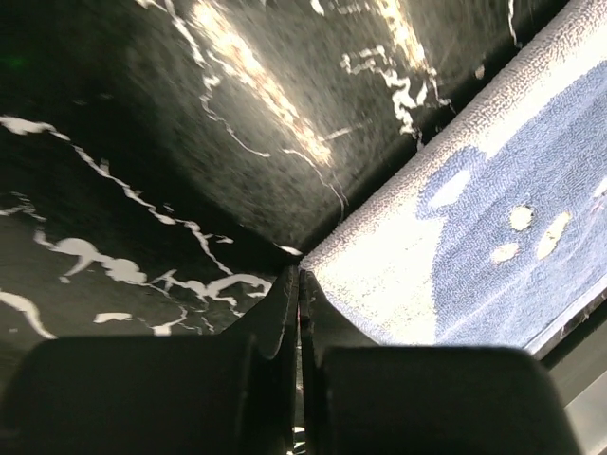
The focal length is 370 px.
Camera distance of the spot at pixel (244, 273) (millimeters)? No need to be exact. 145 mm
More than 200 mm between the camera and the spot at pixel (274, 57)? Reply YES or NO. NO
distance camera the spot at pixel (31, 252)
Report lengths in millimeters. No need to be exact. 108 mm
